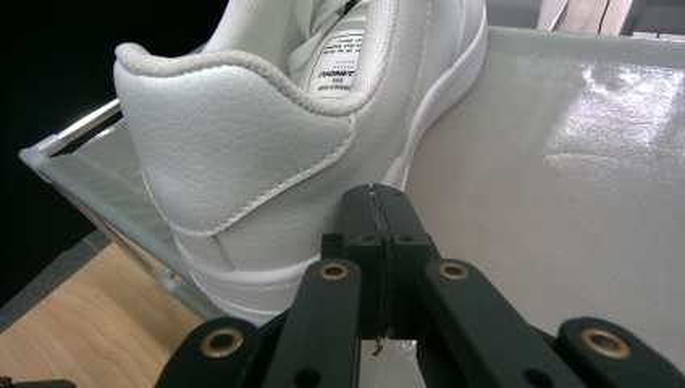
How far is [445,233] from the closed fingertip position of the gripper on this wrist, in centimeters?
6.0

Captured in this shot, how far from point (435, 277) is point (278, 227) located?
60 mm

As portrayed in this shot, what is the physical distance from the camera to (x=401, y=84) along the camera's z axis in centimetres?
12.1

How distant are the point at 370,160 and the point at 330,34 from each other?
101 mm

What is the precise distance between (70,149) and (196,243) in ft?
0.754

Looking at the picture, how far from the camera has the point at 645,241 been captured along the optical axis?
0.138 meters

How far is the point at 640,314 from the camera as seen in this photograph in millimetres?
118

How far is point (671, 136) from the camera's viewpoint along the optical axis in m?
0.169

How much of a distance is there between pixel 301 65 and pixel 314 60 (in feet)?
0.035

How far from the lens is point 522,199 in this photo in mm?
162

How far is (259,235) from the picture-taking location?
113 mm

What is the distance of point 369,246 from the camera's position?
0.258ft

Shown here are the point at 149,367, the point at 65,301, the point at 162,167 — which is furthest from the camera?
the point at 65,301

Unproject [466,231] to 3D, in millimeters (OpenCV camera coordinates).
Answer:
(55, 17, 156)

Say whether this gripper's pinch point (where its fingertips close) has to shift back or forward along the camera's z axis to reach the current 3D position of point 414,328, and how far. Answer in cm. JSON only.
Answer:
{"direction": "back", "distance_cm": 3.3}

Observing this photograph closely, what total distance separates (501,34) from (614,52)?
6.9 centimetres

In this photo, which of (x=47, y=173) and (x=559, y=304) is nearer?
(x=559, y=304)

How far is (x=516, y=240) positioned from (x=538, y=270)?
0.016 metres

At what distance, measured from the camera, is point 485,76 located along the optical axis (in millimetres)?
227

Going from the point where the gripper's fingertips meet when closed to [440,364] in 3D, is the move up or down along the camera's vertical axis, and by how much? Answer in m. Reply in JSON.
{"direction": "down", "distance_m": 0.026}

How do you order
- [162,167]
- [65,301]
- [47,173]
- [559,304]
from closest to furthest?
[162,167], [559,304], [47,173], [65,301]

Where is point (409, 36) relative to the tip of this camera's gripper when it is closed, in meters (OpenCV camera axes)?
(0.014, -0.060, 0.007)

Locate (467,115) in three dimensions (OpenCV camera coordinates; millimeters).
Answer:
(74, -46, 206)

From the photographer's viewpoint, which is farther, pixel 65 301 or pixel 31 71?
pixel 31 71

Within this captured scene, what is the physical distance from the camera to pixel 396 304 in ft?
0.261

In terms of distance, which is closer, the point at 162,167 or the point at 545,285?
the point at 162,167

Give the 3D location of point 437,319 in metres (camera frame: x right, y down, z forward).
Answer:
(0.018, 0.023, 0.065)
